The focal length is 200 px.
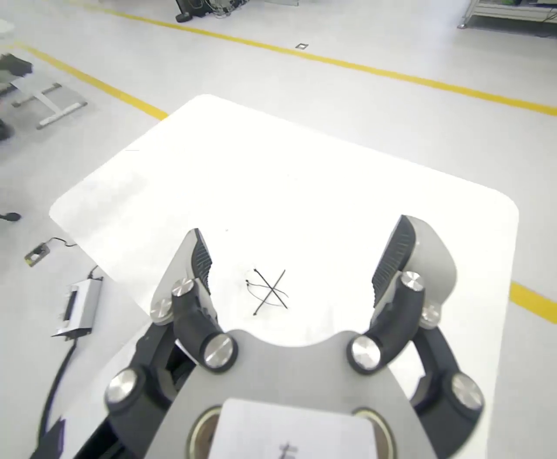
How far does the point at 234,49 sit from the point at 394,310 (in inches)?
121.64

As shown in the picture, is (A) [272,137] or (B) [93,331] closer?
(A) [272,137]

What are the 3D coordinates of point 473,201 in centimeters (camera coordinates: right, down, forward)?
(38.8, -3.0, 42.2)

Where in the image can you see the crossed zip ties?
[270, 291]

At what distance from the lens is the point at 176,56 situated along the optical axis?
2327 mm

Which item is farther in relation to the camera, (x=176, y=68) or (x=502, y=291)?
(x=176, y=68)

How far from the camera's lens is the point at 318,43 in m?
2.193

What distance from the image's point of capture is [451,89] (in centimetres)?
164.9

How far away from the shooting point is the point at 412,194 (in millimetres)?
444

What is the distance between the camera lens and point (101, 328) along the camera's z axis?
99.9cm

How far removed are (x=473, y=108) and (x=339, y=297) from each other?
2.030 m

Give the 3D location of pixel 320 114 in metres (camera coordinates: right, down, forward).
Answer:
(0.218, -0.883, 1.693)

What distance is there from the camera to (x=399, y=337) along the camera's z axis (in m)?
0.063

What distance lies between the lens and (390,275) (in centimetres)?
8.7

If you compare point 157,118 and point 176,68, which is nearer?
point 157,118

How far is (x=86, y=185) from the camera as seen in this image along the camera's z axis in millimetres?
546

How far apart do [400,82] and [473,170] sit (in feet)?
3.467

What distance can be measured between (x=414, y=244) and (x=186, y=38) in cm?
364.7
